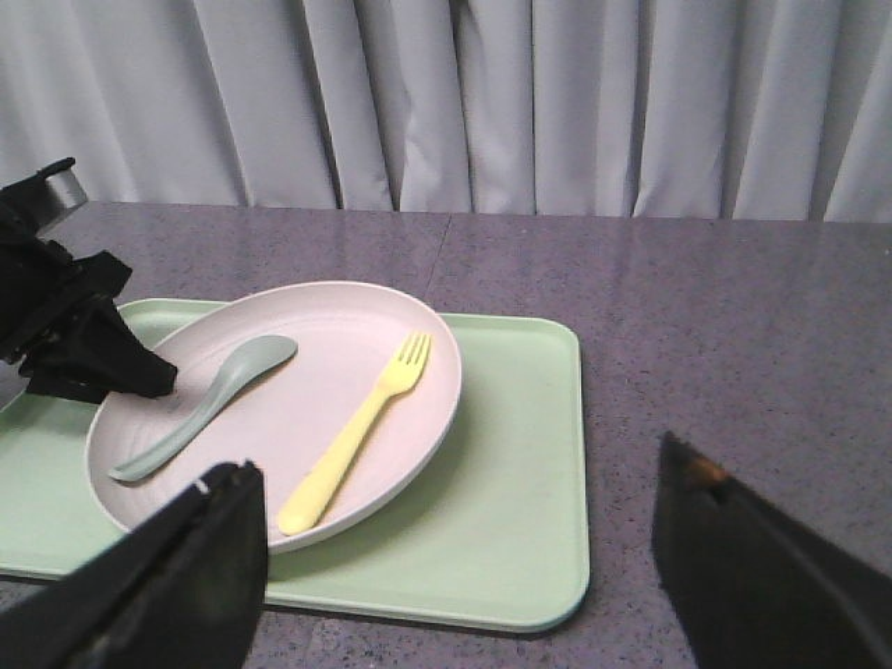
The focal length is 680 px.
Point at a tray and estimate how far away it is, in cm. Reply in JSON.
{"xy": [478, 547], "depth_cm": 35.9}
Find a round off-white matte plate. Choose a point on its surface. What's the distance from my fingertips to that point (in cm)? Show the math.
Where the fingertips would meet: pixel (459, 506), depth ≈ 11.7 cm
Round off-white matte plate: pixel (349, 326), depth ≈ 51.4 cm
Forward = object depth − fingertip depth = 51.4 − 11.7 = 39.7 cm
Right of the fingertips ≈ -7.2 cm
Down from the fingertips ≈ -2.6 cm
Total distance = √(forward² + right² + down²) = √(39.7² + (-7.2)² + (-2.6)²) = 40.4 cm
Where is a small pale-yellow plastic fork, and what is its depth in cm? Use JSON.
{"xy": [301, 512], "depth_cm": 37.4}
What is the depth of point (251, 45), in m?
0.691
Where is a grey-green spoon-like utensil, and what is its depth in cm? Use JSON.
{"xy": [265, 351], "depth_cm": 49.6}
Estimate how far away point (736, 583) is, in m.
0.087
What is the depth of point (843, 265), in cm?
61.9
